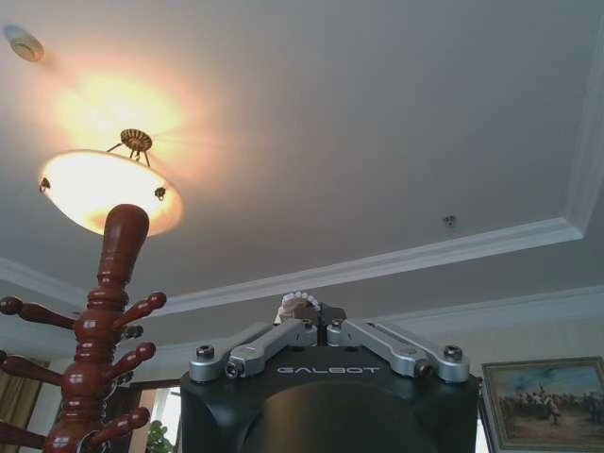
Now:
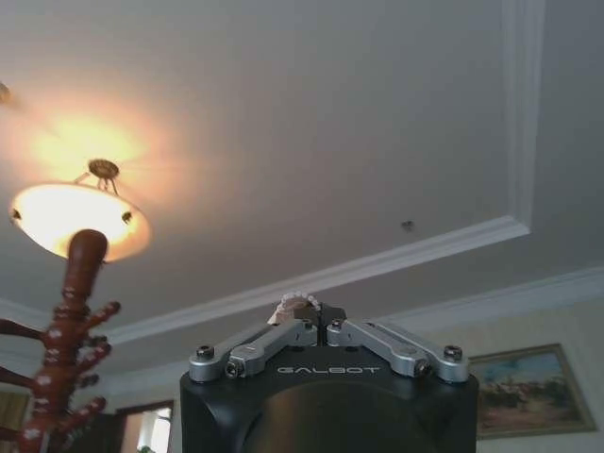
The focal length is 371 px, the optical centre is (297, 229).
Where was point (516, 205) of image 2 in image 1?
[573, 206]
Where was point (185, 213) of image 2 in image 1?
[216, 192]
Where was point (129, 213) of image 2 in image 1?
[163, 189]
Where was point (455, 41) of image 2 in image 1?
[543, 13]
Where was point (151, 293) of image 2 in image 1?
[173, 272]
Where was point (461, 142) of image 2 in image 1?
[524, 134]
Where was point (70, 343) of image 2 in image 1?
[106, 337]
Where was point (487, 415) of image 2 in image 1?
[515, 425]
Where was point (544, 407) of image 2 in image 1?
[578, 422]
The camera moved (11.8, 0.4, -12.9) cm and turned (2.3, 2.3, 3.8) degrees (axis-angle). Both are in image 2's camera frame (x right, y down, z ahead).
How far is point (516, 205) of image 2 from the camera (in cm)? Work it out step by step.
Same point in image 1: (573, 206)
Lens distortion: small
Corrected for the turn = (573, 206) rotated by (-2.3, -2.3, -3.8) degrees = (548, 204)
Parallax in x = 548 - 516 = 32 px
Pixels from centre = 548 - 297 = 251 px
Depth = (focal length * move right - pixels from centre * move ahead) / parallax = (371 * 11.8 - 251 * (-12.9)) / 32 = (4377.8 - (-3237.9)) / 32 = 7615.7 / 32 = 238.0 cm
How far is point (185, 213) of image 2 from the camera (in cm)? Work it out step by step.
Same point in image 1: (216, 192)
Lens distortion: small
Corrected for the turn = (216, 192) rotated by (-2.3, -2.3, -3.8) degrees = (199, 213)
Parallax in x = 199 - 185 = 14 px
Pixels from centre = 199 - 297 = -98 px
Depth = (focal length * move right - pixels from centre * move ahead) / parallax = (371 * 11.8 - (-98) * (-12.9)) / 14 = (4377.8 - 1264.2) / 14 = 3113.6 / 14 = 222.4 cm
